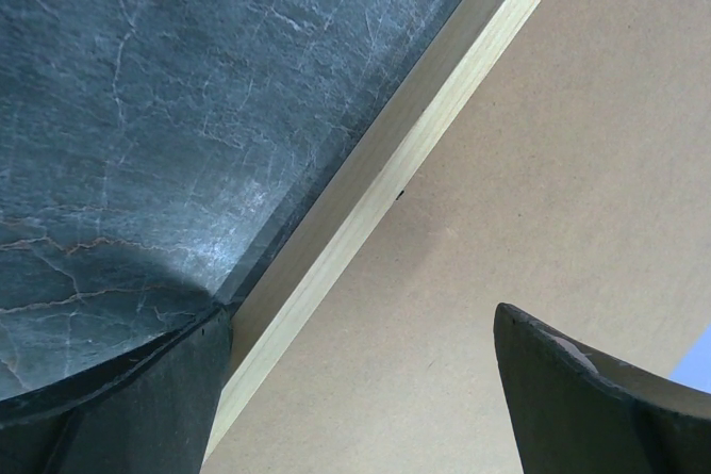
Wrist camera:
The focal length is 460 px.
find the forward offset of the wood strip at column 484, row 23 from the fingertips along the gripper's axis 0.067 meters
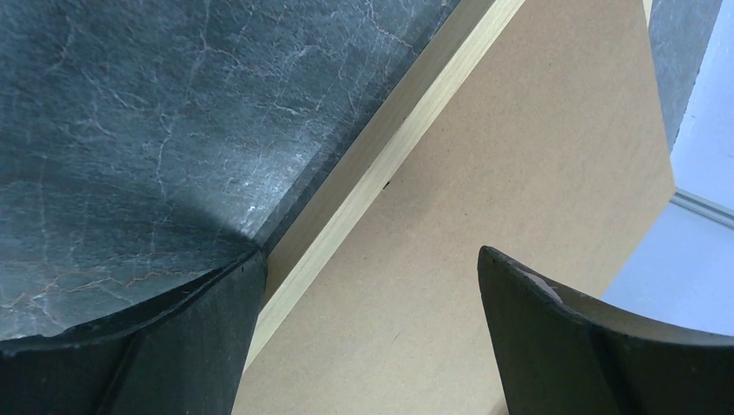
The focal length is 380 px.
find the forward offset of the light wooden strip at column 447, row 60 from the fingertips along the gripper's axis 0.056 meters
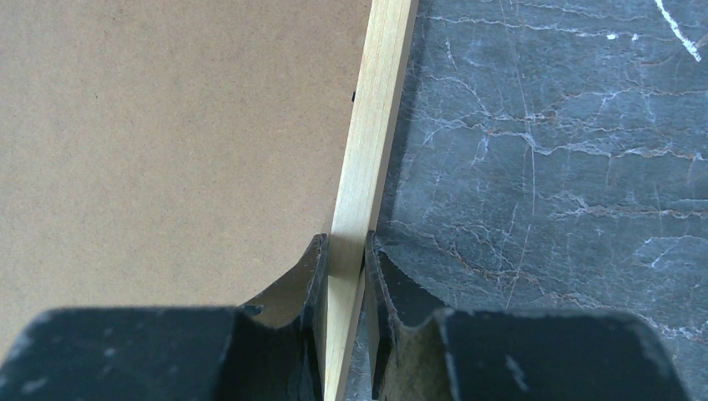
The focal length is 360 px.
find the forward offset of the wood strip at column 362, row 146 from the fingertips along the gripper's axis 0.026 meters
